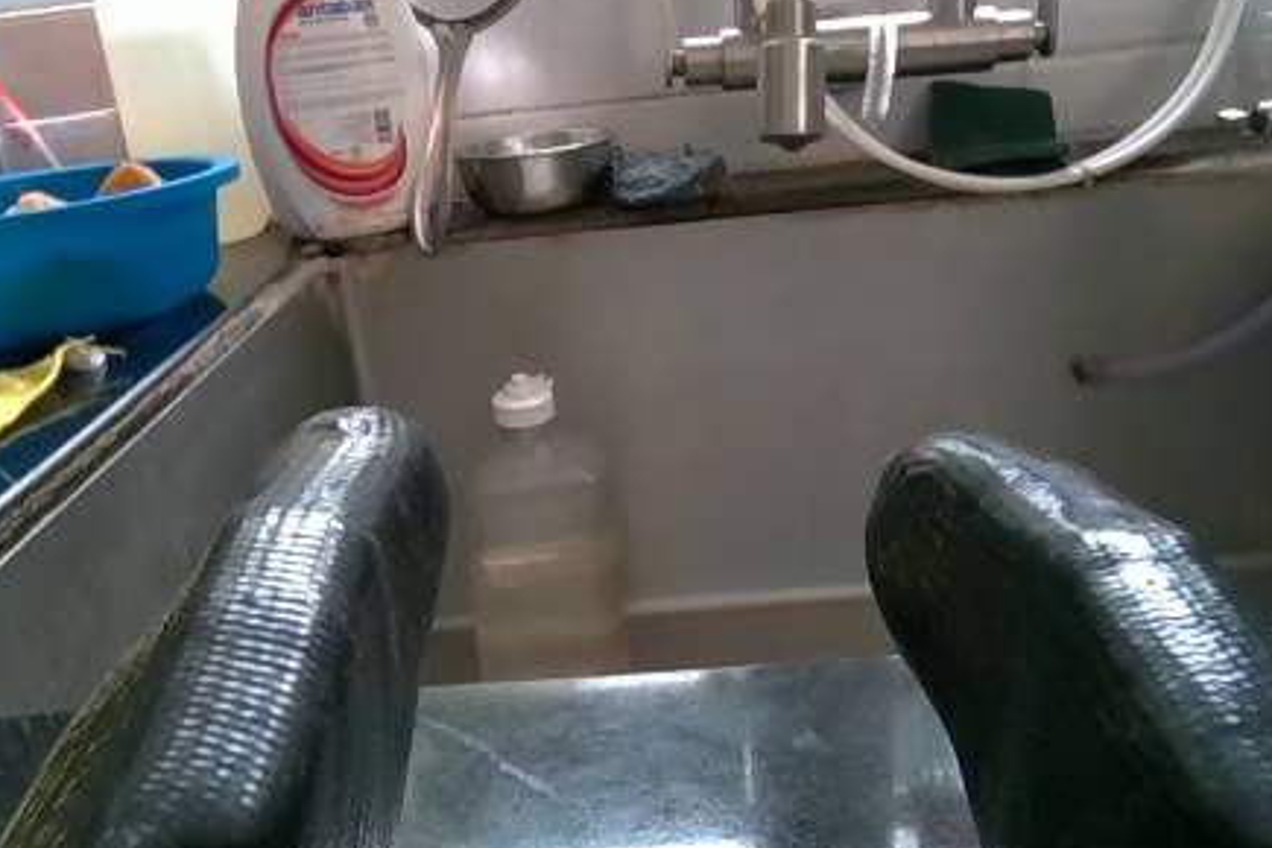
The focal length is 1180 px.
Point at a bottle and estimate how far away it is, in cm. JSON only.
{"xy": [545, 562], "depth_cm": 56.2}
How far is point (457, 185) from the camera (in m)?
0.59
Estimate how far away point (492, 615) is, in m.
0.57
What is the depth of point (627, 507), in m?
0.62
